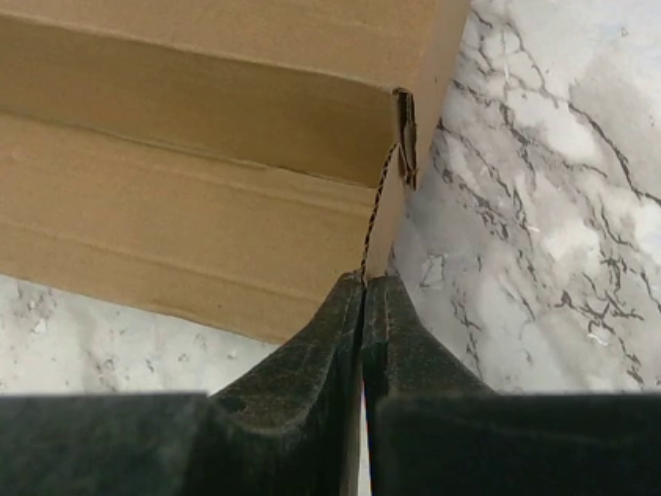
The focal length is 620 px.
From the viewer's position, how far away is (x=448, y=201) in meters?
0.20

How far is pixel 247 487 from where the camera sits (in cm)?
4.3

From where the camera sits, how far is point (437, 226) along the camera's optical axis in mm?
199

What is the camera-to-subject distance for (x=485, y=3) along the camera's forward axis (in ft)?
0.65

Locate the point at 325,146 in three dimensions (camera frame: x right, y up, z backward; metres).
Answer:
(-0.001, 0.025, -0.152)

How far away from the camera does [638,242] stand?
0.607ft

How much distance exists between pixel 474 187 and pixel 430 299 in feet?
0.13

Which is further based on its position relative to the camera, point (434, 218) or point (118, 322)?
point (118, 322)

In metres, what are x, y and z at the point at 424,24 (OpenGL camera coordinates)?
(0.019, 0.046, -0.124)

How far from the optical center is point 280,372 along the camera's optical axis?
89mm

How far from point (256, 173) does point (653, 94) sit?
12.7cm

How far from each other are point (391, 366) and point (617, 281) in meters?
0.13

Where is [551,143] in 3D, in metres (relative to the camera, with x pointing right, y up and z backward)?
(0.071, 0.034, -0.191)

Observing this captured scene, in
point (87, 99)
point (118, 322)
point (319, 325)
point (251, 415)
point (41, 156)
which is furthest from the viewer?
point (118, 322)

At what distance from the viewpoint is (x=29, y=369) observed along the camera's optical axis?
0.23 metres

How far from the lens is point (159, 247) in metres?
0.18

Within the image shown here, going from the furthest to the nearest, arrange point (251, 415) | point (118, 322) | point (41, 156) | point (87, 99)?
point (118, 322)
point (41, 156)
point (87, 99)
point (251, 415)

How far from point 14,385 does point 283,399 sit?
18.6 centimetres

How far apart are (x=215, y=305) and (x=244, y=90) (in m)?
0.06

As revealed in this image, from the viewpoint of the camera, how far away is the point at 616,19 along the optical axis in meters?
0.19

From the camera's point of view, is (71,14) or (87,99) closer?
(71,14)

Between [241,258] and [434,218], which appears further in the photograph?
[434,218]

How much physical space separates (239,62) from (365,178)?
49mm
